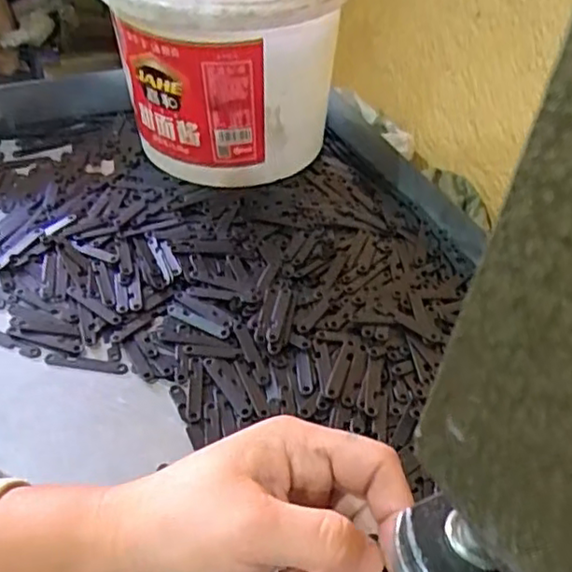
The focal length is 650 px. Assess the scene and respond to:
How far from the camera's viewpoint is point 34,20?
2.421m

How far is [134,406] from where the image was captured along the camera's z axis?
385 mm

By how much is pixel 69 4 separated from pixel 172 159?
2.169 metres

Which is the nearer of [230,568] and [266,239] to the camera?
[230,568]

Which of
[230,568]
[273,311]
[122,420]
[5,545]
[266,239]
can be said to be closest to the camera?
[230,568]

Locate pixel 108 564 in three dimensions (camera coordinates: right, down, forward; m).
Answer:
(-0.066, 0.102, 0.226)

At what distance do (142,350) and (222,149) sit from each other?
0.629 feet

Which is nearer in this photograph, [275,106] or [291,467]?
[291,467]

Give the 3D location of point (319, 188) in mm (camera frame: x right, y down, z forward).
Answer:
(29, -79, 562)

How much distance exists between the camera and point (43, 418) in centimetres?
37.4

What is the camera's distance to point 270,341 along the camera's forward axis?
16.61 inches

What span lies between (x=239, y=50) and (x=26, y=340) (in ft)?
0.796

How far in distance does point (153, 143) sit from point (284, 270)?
17.1 cm

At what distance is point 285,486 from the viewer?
0.236 meters

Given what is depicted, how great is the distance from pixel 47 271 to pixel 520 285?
44.6cm

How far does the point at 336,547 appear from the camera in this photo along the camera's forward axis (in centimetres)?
20.8

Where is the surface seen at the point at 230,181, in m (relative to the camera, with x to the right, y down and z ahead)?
(-0.045, -0.084, 0.556)

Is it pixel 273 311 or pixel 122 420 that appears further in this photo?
pixel 273 311

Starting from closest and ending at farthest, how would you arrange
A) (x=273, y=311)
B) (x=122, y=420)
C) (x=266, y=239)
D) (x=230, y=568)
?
1. (x=230, y=568)
2. (x=122, y=420)
3. (x=273, y=311)
4. (x=266, y=239)

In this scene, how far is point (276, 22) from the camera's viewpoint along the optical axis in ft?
1.537

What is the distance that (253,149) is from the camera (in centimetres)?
53.3

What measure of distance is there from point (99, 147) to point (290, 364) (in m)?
0.293

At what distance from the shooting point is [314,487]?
242 mm
